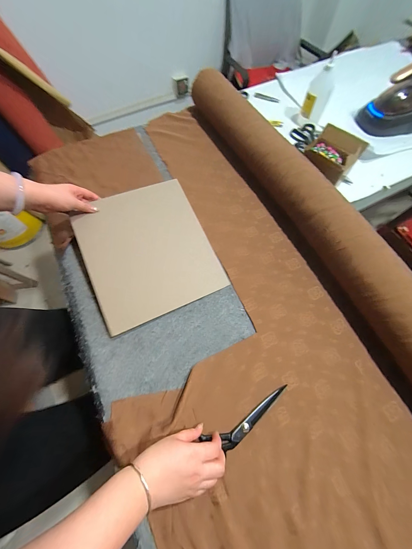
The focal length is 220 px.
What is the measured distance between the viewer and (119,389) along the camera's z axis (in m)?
0.467

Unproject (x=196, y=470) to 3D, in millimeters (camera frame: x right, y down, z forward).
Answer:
(-15, 308, 347)

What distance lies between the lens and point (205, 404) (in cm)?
45.0

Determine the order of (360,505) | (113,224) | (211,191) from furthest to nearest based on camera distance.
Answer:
(211,191) > (113,224) > (360,505)

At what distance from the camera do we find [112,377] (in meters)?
0.477

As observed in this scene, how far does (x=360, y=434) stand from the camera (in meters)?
0.429

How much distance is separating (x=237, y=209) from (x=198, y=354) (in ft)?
1.370

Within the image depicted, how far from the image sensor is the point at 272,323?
0.516 metres

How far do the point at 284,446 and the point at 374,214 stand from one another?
1651mm

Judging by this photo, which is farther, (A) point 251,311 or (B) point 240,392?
(A) point 251,311

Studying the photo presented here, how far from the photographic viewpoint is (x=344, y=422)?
1.436ft

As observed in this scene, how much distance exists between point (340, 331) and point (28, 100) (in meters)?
1.572

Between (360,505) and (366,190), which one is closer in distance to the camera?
(360,505)

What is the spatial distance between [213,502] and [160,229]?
1.930 ft

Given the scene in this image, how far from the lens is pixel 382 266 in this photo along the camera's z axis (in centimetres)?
44.9

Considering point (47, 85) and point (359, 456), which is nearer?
point (359, 456)

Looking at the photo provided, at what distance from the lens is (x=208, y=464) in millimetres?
360

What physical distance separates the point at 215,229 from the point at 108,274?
0.306 meters

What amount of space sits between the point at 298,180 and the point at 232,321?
387 millimetres

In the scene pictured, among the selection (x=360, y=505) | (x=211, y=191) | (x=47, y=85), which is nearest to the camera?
(x=360, y=505)

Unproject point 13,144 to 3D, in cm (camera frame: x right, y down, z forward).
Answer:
(-98.1, -66.4, 112.7)

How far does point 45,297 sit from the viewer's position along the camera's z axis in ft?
4.525

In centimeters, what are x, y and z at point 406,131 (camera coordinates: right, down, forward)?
(69.6, -49.8, 76.8)
